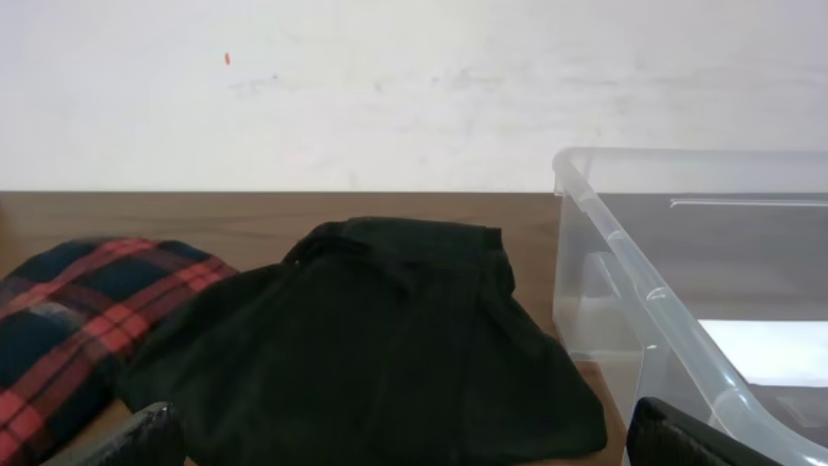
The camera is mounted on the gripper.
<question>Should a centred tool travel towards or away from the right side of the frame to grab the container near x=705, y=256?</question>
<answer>towards</answer>
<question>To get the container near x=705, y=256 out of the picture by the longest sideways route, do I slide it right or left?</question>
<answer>left</answer>
